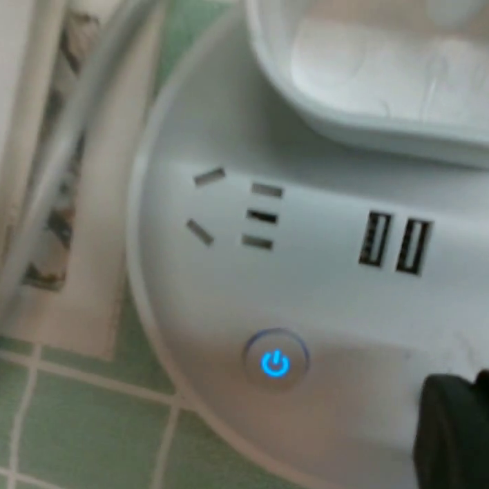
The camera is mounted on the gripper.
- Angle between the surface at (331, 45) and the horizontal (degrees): 5 degrees
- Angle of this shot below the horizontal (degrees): 76 degrees
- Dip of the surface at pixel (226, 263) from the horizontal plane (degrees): 2 degrees
